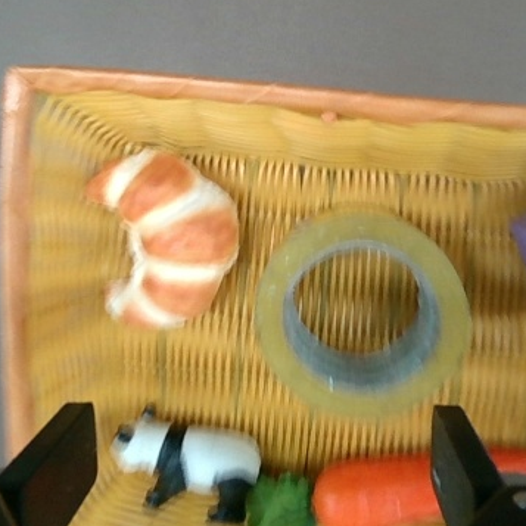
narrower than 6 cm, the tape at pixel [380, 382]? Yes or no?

no

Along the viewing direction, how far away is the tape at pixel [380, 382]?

around 31.0 cm

